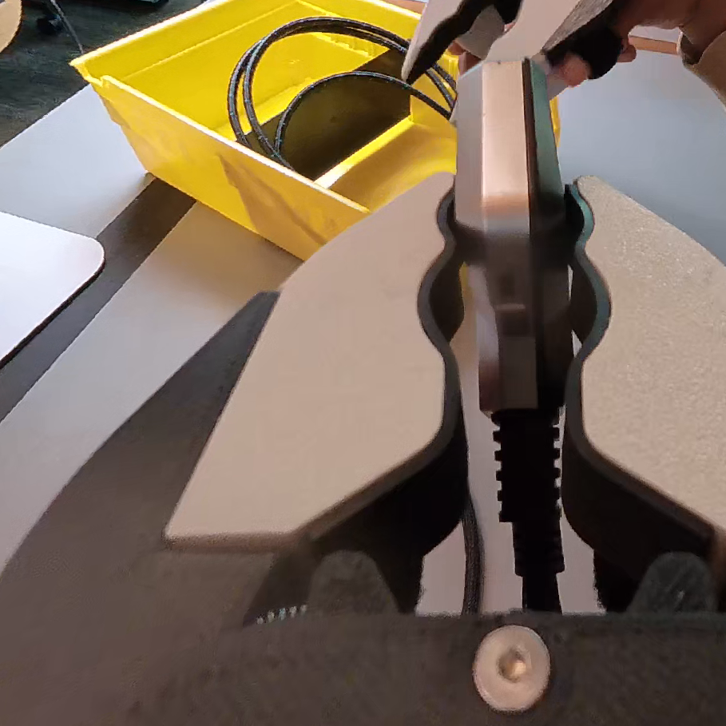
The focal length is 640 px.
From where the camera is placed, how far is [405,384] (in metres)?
0.08

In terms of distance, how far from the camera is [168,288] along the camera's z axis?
19.26 inches

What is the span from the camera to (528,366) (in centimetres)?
11.3

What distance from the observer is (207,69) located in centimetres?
55.3

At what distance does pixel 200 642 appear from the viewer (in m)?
0.07

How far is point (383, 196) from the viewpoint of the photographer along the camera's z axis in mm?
516

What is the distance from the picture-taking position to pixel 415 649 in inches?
2.25

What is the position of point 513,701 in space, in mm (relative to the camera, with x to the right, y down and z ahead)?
(13, 26, 57)

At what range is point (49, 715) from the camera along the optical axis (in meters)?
0.06

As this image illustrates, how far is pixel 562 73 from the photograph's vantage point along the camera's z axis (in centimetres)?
28.8
